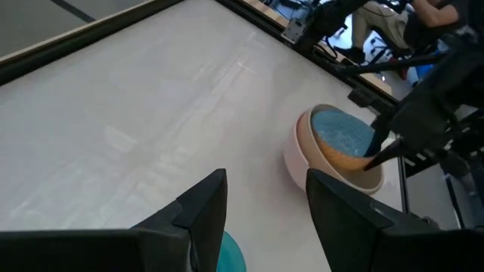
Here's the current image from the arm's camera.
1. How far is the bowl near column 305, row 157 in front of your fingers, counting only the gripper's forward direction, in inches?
~10.1 in
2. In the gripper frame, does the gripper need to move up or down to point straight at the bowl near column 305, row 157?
down
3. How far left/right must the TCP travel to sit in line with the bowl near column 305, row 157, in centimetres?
8.5 cm to the right
